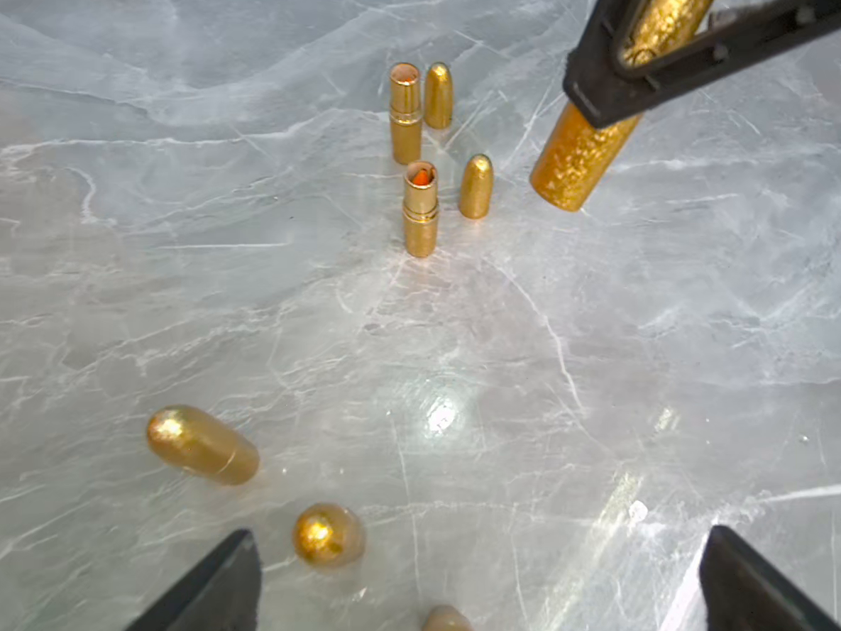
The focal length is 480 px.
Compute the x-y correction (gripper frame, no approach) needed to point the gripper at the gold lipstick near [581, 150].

Right 2.6 centimetres and up 5.9 centimetres.

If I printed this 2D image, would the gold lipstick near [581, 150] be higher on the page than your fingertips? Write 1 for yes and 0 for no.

1.

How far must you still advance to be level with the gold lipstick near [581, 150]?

6.9 centimetres.

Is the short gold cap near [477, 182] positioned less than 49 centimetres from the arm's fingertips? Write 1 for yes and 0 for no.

1

